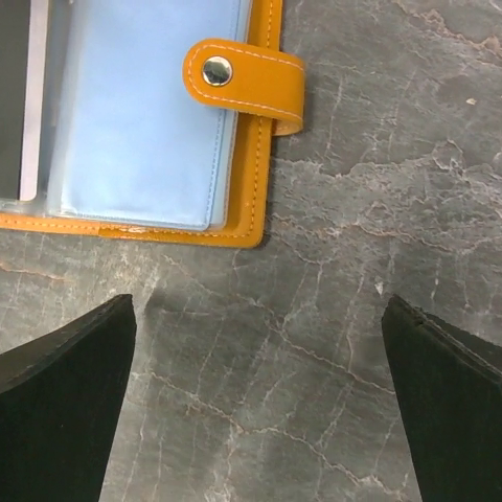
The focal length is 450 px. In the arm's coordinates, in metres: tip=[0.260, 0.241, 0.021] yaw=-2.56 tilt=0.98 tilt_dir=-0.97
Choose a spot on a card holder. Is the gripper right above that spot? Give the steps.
Card holder: at (264, 91)
Where the gripper would land: (259, 302)
Offset right in the image ≈ 0.003 m
Offset up in the image ≈ 0.068 m
Image right, in the arm's axes = (cos(yaw), sin(yaw)) = (cos(-2.56), sin(-2.56)) = (-0.836, -0.549)
Image up, in the arm's axes = (-sin(yaw), cos(yaw)) = (0.549, -0.836)
Move = offset right × image right + offset up × image up = 0.003 × (-0.836, -0.549) + 0.068 × (0.549, -0.836) = (0.035, -0.058) m
Target = tip + move = (0.260, 0.241) + (0.035, -0.058) = (0.295, 0.183) m
Distance to move = √(0.035² + (-0.058)²) = 0.068 m
Lined up (within 0.02 m)? 0.068 ≥ 0.02, so no
